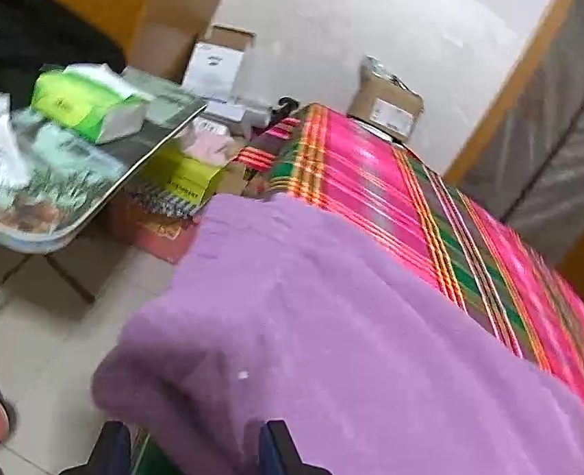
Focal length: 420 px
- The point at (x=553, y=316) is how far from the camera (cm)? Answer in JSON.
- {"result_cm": 51.0}
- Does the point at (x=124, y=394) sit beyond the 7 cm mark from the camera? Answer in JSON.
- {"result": true}
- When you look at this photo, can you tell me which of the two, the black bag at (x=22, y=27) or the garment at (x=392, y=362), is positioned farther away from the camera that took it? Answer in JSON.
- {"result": "black bag"}
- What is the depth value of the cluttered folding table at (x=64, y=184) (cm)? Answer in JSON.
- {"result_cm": 39.3}
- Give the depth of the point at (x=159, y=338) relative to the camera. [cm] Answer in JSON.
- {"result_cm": 12.3}
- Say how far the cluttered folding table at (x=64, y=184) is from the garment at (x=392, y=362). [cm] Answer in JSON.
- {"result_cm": 37.2}
